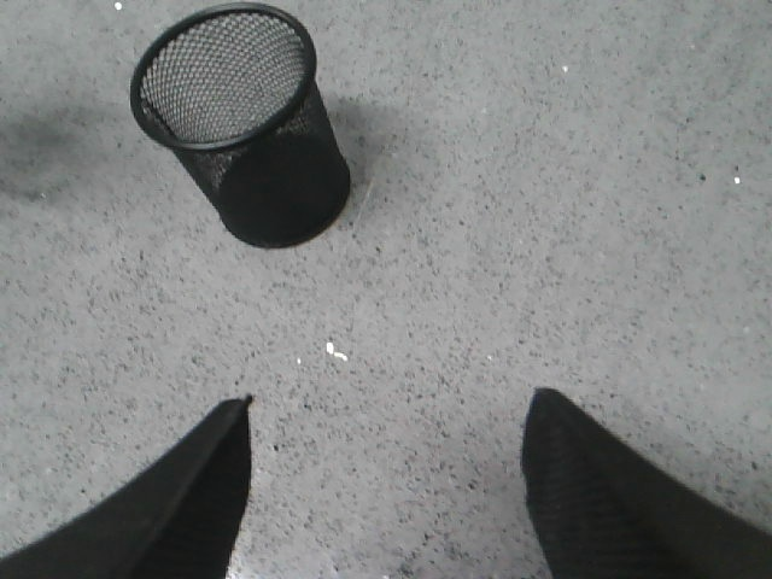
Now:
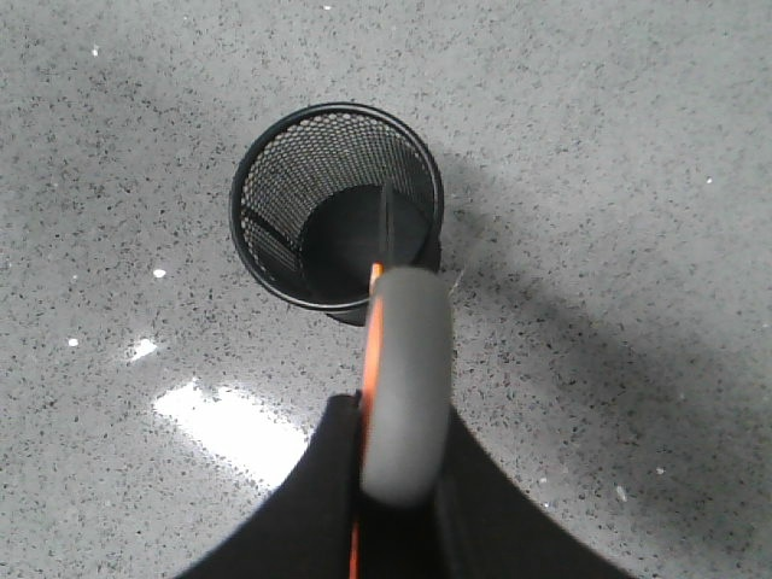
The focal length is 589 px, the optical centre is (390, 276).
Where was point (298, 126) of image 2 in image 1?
[187, 39]
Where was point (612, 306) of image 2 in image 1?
[509, 179]
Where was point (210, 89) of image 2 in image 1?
hidden
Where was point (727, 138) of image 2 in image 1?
[572, 38]
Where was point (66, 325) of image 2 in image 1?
[3, 311]
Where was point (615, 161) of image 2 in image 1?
[485, 73]
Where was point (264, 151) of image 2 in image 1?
[159, 61]
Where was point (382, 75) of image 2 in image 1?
hidden
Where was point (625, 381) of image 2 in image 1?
[536, 234]
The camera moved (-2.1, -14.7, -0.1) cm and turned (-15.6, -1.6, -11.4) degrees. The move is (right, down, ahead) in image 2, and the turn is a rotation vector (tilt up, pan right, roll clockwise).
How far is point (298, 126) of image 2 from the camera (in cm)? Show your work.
Match in image 1: (187, 39)
Lens distortion: small
With the camera's turn undone = (187, 39) rotated by (15.6, 1.6, 11.4) degrees = (248, -215)
Parallax in y = -215 - 126 = -341 px
Pixels from centre = -215 - 276 = -491 px
Depth = (focal length * move down - pixels from centre * move ahead) / parallax = (589 * (-14.7) - (-491) * (-0.1)) / (-341) = (-8658.3 - 49.1) / (-341) = -8707.4 / (-341) = 25.5 cm
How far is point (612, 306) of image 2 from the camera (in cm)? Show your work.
Match in image 1: (509, 179)
Lens distortion: small
With the camera's turn undone = (509, 179) rotated by (15.6, 1.6, 11.4) degrees = (572, 33)
Parallax in y = 33 - 306 = -273 px
Pixels from centre = 33 - 276 = -243 px
Depth = (focal length * move down - pixels from centre * move ahead) / parallax = (589 * (-14.7) - (-243) * (-0.1)) / (-273) = (-8658.3 - 24.3) / (-273) = -8682.6 / (-273) = 31.8 cm
